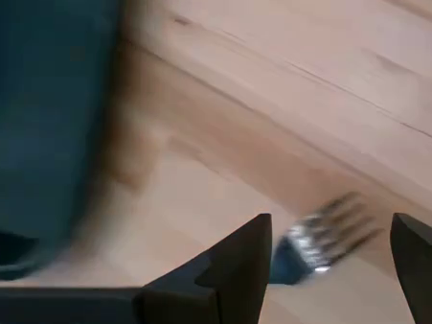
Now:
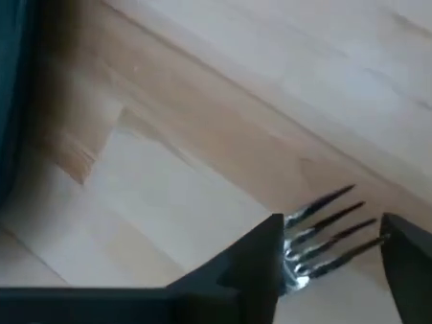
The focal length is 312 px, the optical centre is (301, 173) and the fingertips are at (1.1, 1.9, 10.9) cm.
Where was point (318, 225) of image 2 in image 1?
[329, 223]
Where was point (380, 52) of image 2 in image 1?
[370, 85]
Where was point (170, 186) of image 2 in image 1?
[210, 196]
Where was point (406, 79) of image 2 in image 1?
[392, 105]
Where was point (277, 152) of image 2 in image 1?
[294, 166]
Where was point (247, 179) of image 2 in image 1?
[271, 188]
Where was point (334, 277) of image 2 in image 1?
[344, 266]
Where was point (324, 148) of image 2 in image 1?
[332, 162]
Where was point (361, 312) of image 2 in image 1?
[367, 295]
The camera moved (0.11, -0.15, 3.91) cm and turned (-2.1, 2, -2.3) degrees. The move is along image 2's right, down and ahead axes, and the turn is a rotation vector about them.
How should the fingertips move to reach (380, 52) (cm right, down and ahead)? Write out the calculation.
Match in image 1: (370, 85)
Lens distortion: small
Without the rotation = (370, 85) rotated by (2.1, -2, 2.3) degrees = (363, 76)
Parallax in y = 76 − 52 = 24 px
Pixels from centre = 76 − 173 = -97 px
Depth = (focal length × move down − pixels from centre × move ahead) / parallax = (312 × (-0.15) − (-97) × 3.91) / 24 = (-46.8 − (-379.27)) / 24 = 332.47 / 24 = 13.9 cm
Right of the camera = (x − centre x) × depth / focal length = (380 − 301) × 13.9 / 312 = 3.5 cm
Down from the camera = (y − centre y) × depth / focal length = (52 − 173) × 13.9 / 312 = -5.4 cm
From the fingertips = (right, down, depth) − fingertips = (3.5, -5.4, 13.9) − (1.1, 1.9, 10.9) = (2.4, -7.3, 3.0) cm
Would the fingertips close on that exact spot? no
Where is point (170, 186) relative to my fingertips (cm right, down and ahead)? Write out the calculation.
Match in image 1: (210, 196)
Lens distortion: small
Without the rotation = (210, 196) rotated by (2.1, -2, 2.3) degrees = (198, 181)
Parallax in x = 198 − 170 = 28 px
Pixels from centre = 198 − 301 = -103 px
Depth = (focal length × move right − pixels from centre × move ahead) / parallax = (312 × 0.11 − (-103) × 3.91) / 28 = (34.32 − (-402.73)) / 28 = 437.05 / 28 = 15.6 cm
Right of the camera = (x − centre x) × depth / focal length = (170 − 301) × 15.6 / 312 = -6.5 cm
Down from the camera = (y − centre y) × depth / focal length = (186 − 173) × 15.6 / 312 = 0.6 cm
From the fingertips = (right, down, depth) − fingertips = (-6.5, 0.6, 15.6) − (1.1, 1.9, 10.9) = (-7.6, -1.3, 4.7) cm
Would the fingertips close on that exact spot? no
